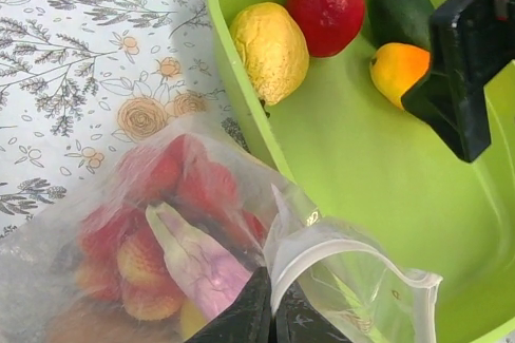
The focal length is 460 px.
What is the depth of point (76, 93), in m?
0.35
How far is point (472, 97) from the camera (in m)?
0.25
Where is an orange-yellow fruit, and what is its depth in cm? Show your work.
Location: (401, 60)
Edge pixels: (380, 92), (412, 45)
Apparent size = sqrt((412 - 380)^2 + (92 - 45)^2) = 57 px
Real size: about 5.2 cm
Depth = focal length * real size / apparent size = 460 * 5.2 / 57 = 42.0 cm
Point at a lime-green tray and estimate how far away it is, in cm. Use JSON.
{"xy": [481, 222], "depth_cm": 46.3}
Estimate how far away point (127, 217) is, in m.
0.28
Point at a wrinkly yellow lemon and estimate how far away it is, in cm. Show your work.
Location: (264, 31)
Edge pixels: (250, 5), (293, 91)
Apparent size = sqrt((293 - 250)^2 + (91 - 5)^2) = 96 px
Real size: about 7.4 cm
Depth = focal length * real size / apparent size = 460 * 7.4 / 96 = 35.5 cm
